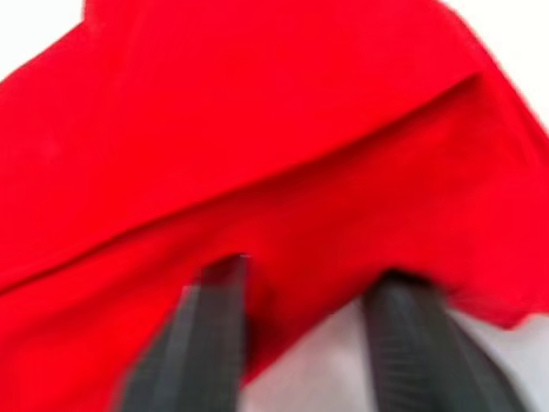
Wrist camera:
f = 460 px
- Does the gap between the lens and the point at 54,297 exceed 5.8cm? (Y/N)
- Y
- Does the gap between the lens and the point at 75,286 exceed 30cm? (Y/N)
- N
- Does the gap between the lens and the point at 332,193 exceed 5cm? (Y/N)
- Y
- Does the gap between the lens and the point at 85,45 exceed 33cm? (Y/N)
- N
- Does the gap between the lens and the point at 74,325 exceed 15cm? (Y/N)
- N
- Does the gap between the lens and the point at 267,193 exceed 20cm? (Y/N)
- N
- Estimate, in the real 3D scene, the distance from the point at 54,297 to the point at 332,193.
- They're about 7.8cm apart.
